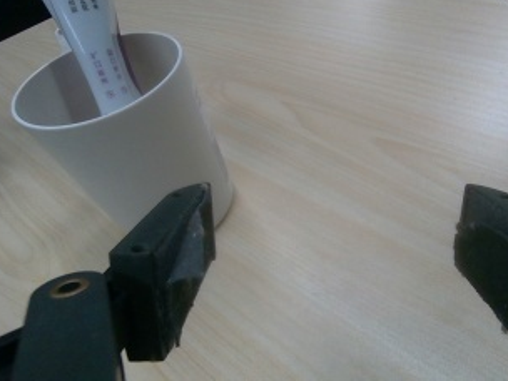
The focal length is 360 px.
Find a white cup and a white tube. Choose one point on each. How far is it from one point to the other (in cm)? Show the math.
White cup: pixel (136, 152), depth ~ 15.8 cm
White tube: pixel (77, 0), depth ~ 15.0 cm
Offset in the image plane ~ 6.6 cm
Depth offset = 15.8 - 15.0 = 0.8 cm
Straight-line distance = sqrt(offset in the image plane**2 + depth offset**2) = sqrt(6.6**2 + 0.8**2) = 6.6 cm
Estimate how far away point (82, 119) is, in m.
0.191
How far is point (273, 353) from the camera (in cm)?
16.4
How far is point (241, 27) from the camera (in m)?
0.388
